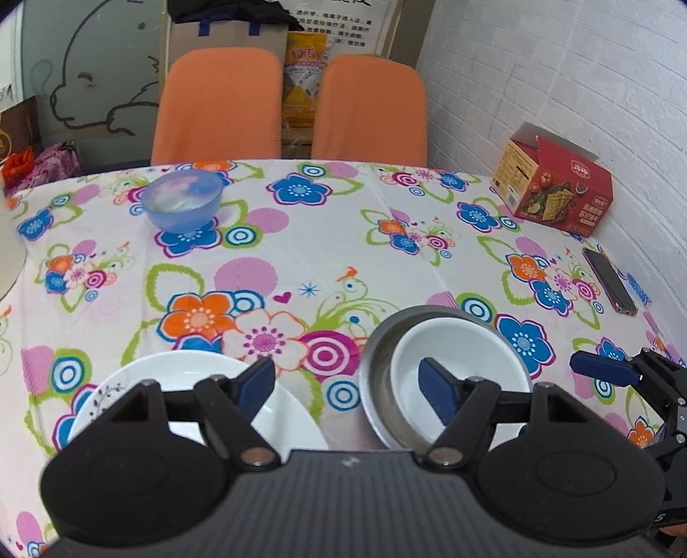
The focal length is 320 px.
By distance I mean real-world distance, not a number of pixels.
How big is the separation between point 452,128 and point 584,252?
2.412 feet

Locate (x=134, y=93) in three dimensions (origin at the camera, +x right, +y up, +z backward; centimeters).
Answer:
(-96.5, 84.2, -95.3)

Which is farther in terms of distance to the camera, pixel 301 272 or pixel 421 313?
pixel 301 272

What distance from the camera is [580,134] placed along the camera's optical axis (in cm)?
55.2

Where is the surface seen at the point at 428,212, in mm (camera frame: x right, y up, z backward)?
(110, 110, -461)

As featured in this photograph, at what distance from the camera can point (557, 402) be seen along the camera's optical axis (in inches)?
3.10

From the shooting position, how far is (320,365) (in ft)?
0.849

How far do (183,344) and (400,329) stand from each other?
0.181 meters

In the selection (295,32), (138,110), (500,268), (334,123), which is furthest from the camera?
(138,110)

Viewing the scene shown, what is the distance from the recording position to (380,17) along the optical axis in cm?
98.3

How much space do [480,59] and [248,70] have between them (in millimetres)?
733

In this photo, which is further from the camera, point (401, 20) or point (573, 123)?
point (401, 20)

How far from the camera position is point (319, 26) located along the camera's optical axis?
0.966 metres

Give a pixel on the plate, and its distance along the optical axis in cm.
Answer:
(301, 425), 20.1 cm

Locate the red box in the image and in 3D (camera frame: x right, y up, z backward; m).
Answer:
(554, 189), at (0.358, 0.174, -0.476)

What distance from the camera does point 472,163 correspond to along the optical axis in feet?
3.133

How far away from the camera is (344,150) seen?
0.901 meters

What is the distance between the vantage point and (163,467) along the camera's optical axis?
49 millimetres

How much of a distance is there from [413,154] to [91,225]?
3.026 ft
